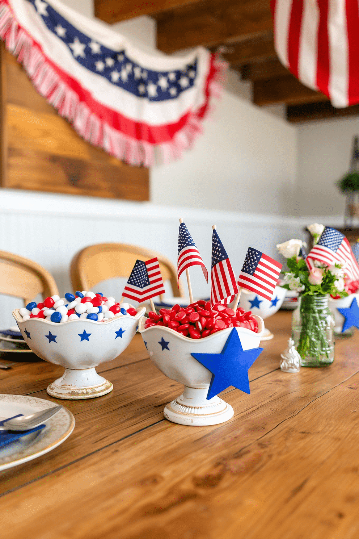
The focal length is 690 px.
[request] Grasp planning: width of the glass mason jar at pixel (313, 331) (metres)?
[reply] The glass mason jar at pixel (313, 331): about 0.082 m.
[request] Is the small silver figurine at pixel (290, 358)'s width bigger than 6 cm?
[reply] no
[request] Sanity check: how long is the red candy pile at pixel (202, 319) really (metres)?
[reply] 0.157 m.
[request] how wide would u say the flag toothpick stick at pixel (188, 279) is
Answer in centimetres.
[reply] Probably around 0.3 cm.
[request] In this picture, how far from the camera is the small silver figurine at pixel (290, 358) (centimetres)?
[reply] Close to 125.4 cm.
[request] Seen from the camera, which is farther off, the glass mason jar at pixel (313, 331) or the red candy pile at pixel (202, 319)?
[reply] The glass mason jar is further.
